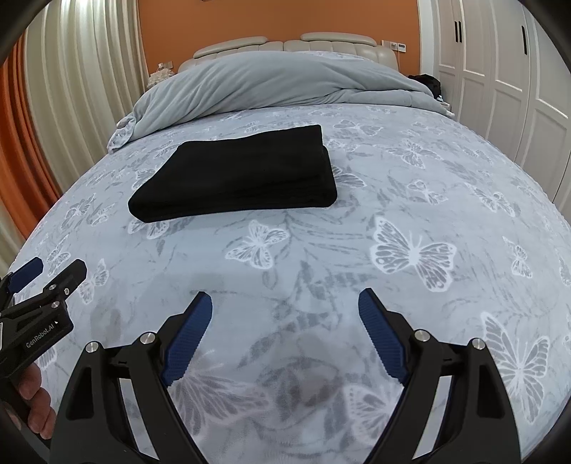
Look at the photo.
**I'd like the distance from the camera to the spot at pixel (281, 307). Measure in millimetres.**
Its depth is about 186 mm.

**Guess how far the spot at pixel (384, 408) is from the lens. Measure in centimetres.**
Looks like 10.9 cm.

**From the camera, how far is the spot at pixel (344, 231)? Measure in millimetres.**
The depth is 247 mm.

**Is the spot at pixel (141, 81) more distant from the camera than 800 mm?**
yes

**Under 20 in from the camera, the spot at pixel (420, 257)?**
yes

